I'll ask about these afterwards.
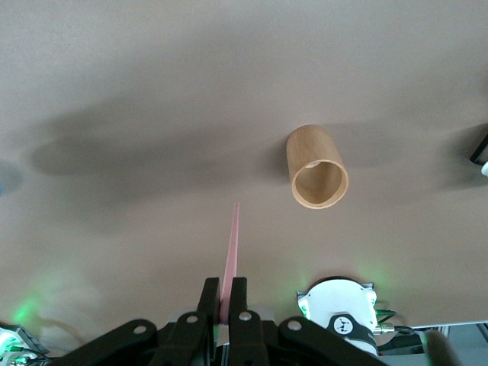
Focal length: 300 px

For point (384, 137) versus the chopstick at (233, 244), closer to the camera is the chopstick at (233, 244).
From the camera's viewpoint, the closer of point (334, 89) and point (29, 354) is point (334, 89).
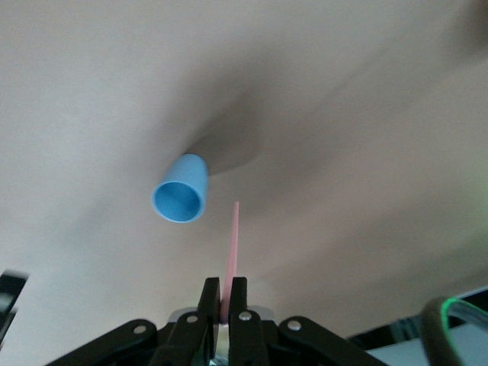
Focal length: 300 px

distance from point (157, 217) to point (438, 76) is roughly 0.523 m
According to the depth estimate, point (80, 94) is 0.444 m from the camera.
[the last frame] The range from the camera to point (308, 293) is 0.705 m.
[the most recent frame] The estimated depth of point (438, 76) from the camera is 0.415 m.
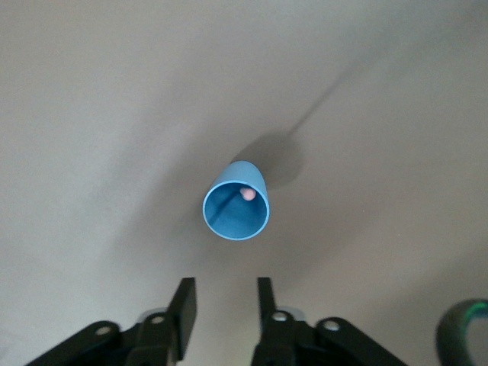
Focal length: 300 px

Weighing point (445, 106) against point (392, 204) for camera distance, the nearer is point (445, 106).
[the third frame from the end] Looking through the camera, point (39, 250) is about 0.701 m away.
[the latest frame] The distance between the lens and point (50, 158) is 0.429 m.
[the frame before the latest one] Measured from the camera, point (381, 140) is 0.474 m away.
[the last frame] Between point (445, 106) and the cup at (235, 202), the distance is 0.297 m.
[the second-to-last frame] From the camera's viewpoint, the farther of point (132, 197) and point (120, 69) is point (132, 197).
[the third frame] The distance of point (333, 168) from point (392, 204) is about 0.108 m.
